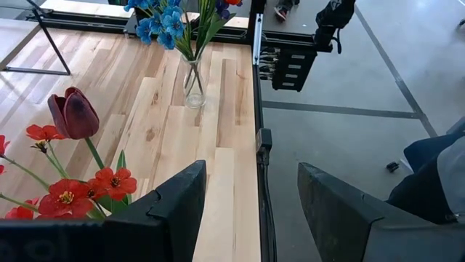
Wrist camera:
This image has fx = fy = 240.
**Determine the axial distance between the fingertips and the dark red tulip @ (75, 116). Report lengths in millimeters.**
That'd be 103 millimeters.

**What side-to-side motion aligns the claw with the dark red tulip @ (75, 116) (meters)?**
Best guess: 0.152 meters to the left.

